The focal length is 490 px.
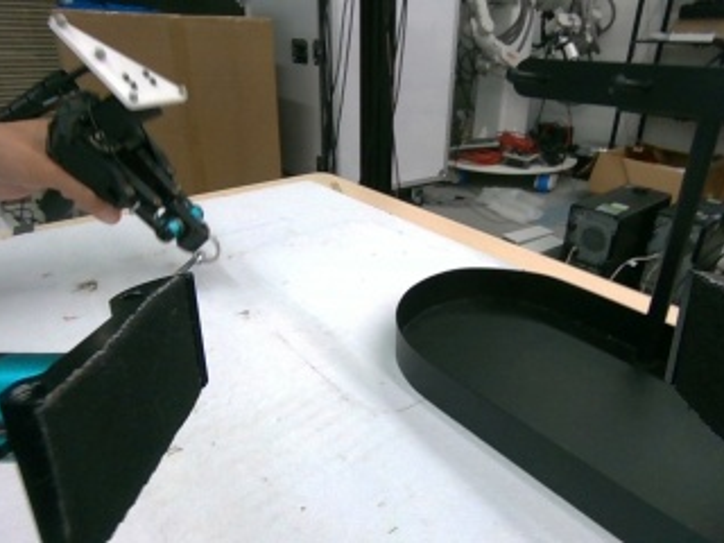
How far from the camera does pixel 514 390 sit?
0.313 m

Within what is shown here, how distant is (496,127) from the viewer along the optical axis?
302.2 centimetres

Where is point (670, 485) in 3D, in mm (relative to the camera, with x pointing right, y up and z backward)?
(159, -110, -244)

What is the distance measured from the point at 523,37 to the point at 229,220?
2719 millimetres

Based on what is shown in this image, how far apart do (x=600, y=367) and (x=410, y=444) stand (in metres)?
0.152

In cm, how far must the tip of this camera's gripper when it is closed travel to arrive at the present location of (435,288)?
28.6

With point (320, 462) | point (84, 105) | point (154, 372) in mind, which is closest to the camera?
point (154, 372)

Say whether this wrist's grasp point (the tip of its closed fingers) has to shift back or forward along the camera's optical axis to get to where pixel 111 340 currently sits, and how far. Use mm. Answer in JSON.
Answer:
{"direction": "back", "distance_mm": 46}

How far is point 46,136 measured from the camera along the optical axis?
0.376 m

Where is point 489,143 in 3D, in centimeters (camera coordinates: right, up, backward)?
(77.6, 77.4, -294.3)

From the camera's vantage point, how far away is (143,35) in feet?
5.596

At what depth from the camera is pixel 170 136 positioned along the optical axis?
1.883 m

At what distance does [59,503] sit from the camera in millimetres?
56

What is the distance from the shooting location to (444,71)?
2.464 meters

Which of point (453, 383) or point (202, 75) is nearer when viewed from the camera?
point (453, 383)

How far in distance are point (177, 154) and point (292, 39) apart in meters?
0.795

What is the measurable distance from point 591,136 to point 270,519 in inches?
137.59

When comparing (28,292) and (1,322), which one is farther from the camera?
(28,292)

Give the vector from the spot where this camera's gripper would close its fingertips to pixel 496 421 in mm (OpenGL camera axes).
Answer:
(59, -75, -149)

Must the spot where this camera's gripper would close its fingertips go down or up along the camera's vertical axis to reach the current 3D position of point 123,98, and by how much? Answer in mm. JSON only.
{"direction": "up", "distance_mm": 129}

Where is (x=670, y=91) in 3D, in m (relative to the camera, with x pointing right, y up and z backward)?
(0.166, 0.097, -0.256)

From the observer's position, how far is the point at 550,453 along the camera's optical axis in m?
0.238

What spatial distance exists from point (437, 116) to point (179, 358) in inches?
104.61

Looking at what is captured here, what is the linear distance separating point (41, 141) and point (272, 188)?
1.157 ft

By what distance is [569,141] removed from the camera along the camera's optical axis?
10.248 feet

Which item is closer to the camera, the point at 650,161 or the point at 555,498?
the point at 555,498

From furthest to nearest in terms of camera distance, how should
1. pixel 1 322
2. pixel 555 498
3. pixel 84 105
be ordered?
pixel 1 322
pixel 84 105
pixel 555 498
